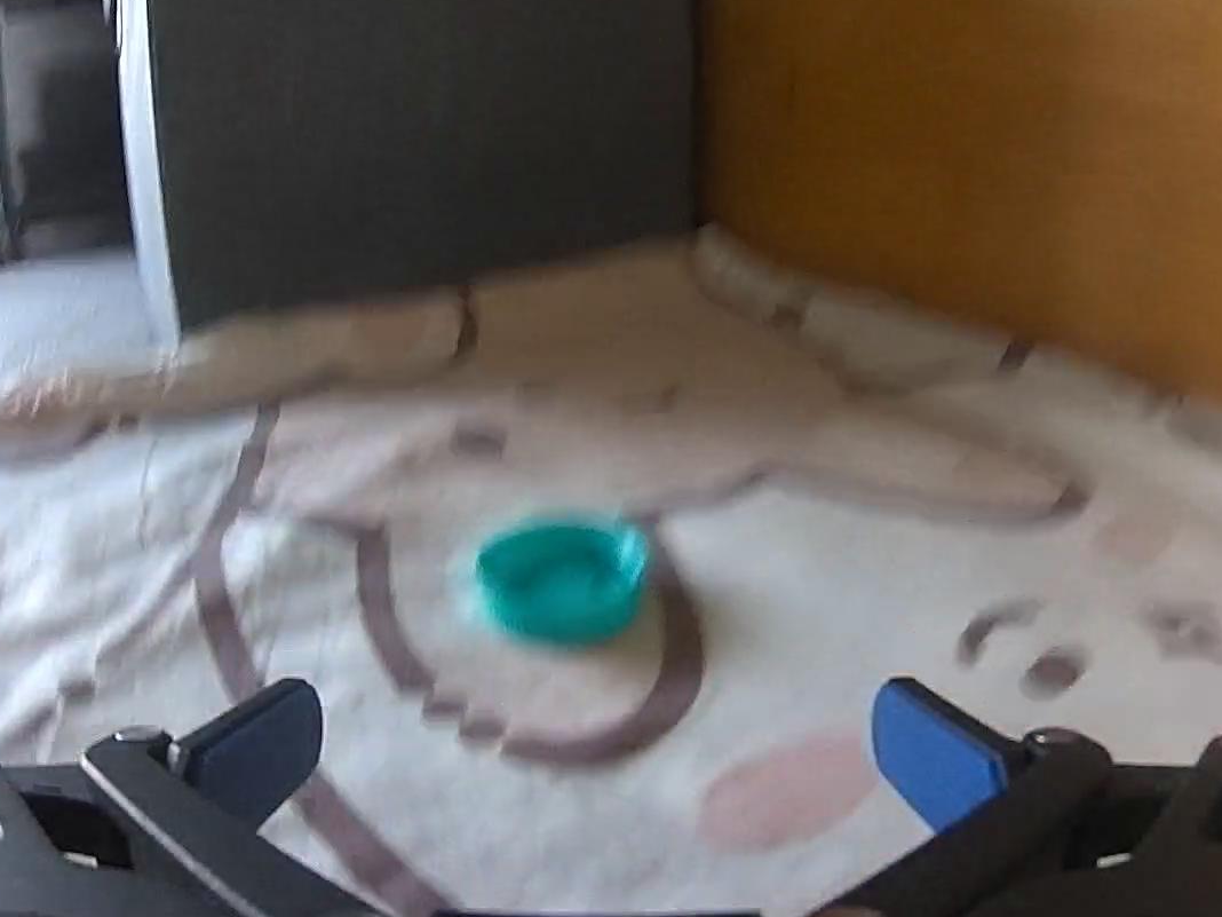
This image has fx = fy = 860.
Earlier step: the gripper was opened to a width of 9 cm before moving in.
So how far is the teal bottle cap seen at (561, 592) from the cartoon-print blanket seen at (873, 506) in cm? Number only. 12.7
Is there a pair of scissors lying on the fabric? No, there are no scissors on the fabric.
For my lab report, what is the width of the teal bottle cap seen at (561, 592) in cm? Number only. 5.4
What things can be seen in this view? There is a small round teal object on a pale cartoon-print cloth, a dark panel, an orange-brown wooden panel, and two gripper fingers with blue pads.
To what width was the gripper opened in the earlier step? The gripper was opened to 9 cm.
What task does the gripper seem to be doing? It seems to be approaching the small teal object on the cloth with its fingers open, probably to pick it up.
